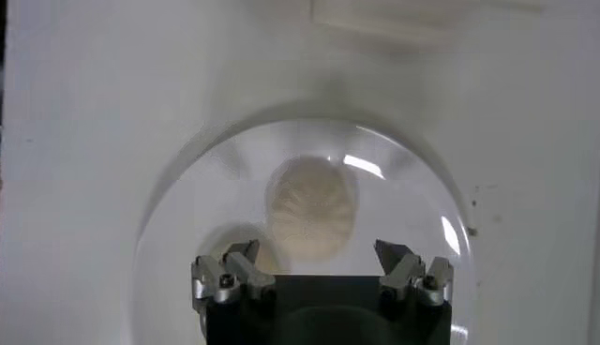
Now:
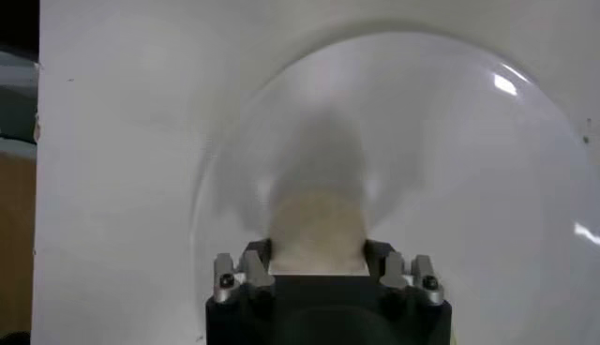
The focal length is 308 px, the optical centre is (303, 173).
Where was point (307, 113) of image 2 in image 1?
[234, 177]
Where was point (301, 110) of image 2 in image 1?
[228, 174]
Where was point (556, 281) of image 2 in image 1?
hidden
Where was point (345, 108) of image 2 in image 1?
[266, 173]
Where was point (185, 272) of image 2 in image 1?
[129, 301]
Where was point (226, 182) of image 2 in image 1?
[163, 233]
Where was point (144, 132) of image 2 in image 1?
[97, 184]
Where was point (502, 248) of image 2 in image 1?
hidden
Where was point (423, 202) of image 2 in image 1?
[331, 249]
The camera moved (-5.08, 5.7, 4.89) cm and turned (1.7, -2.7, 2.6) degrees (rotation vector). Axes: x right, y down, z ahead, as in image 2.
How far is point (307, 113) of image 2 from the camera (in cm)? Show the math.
Match in image 1: (234, 177)
Lens distortion: small
With the camera's turn undone = (234, 177) rotated by (-1.7, 2.7, -2.6) degrees = (249, 189)
Disparity in y = 189 - 113 = 76 px
Pixels from centre = 189 - 173 = 16 px
Depth = (focal length * move down - pixels from centre * move ahead) / disparity = (308 * 5.7 - 16 * 4.89) / 76 = (1755.6 - 78.24) / 76 = 1677.36 / 76 = 22.1 cm
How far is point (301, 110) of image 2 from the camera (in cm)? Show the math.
Match in image 1: (228, 174)
Lens distortion: small
With the camera's turn undone = (228, 174) rotated by (-1.7, 2.7, -2.6) degrees = (243, 186)
Disparity in y = 186 - 110 = 76 px
Pixels from centre = 186 - 173 = 13 px
Depth = (focal length * move down - pixels from centre * move ahead) / disparity = (308 * 5.7 - 13 * 4.89) / 76 = (1755.6 - 63.57) / 76 = 1692.03 / 76 = 22.3 cm
